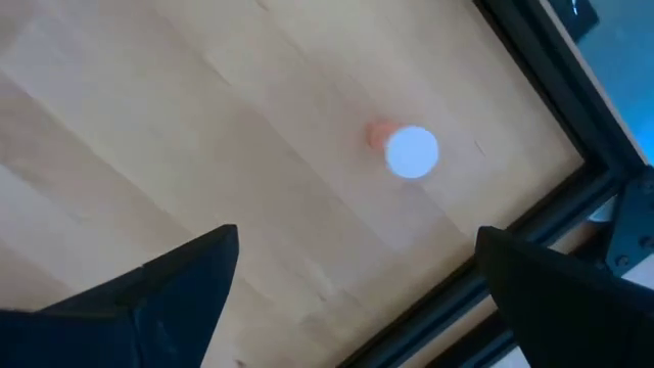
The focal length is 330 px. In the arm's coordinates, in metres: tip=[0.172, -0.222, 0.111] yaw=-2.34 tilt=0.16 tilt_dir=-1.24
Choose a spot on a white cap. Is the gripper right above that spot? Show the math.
White cap: pixel (412, 144)
Spot straight below the gripper: (330, 171)
Error right in the image ~ 0.036 m
Error up in the image ~ 0.024 m
Image right, in the arm's axes = (cos(yaw), sin(yaw)) = (cos(-2.34), sin(-2.34)) = (-0.696, -0.718)
Image up, in the arm's axes = (-sin(yaw), cos(yaw)) = (0.718, -0.696)
Move = error right * image right + error up * image up = 0.036 * (-0.696, -0.718) + 0.024 * (0.718, -0.696) = (-0.008, -0.043) m
Goal = tip + move = (0.172, -0.222) + (-0.008, -0.043) = (0.164, -0.265) m
Length of the move = sqrt((-0.008)**2 + (-0.043)**2) = 0.044 m
Lined up (within 0.02 m)? 0.044 >= 0.02, so no
